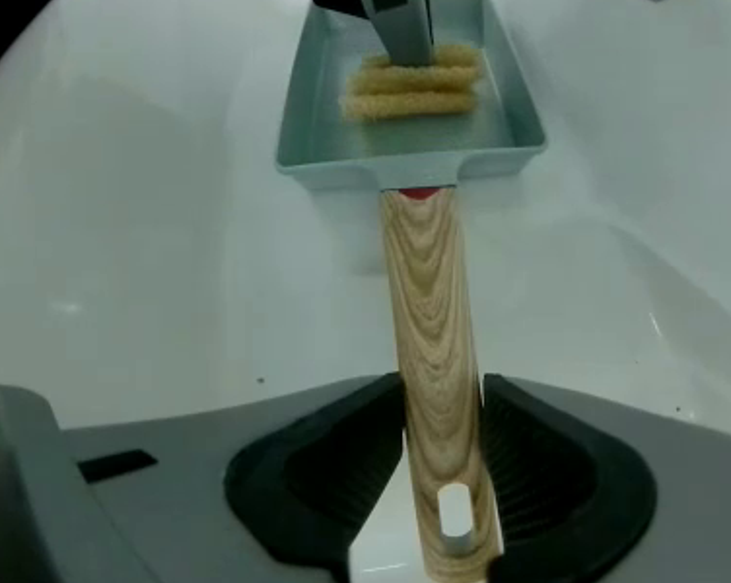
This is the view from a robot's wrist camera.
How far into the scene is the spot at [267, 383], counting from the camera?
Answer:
17.5 cm, roughly.
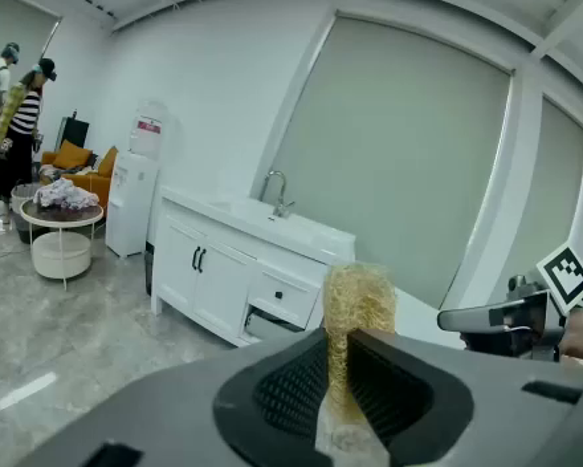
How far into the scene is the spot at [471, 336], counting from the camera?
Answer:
17.6 cm, roughly.
